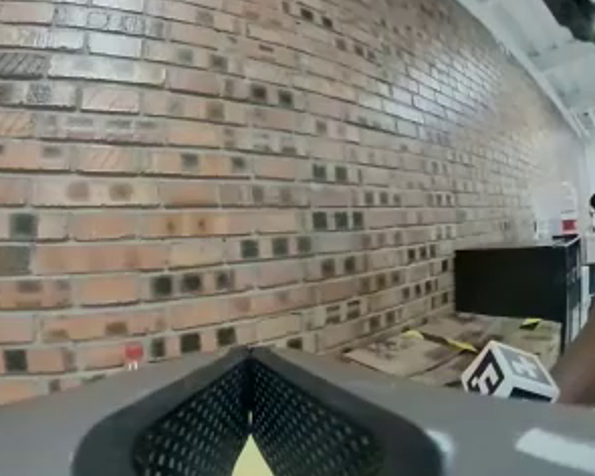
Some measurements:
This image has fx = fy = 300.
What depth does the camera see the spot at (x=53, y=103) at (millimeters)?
400 mm.

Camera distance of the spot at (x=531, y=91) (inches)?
88.3 in.

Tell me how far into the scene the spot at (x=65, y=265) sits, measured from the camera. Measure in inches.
16.8 in.

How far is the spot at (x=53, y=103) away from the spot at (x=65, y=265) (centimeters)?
28.8 cm.

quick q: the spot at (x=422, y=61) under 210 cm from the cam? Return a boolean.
True

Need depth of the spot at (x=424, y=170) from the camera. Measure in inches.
40.3 in.

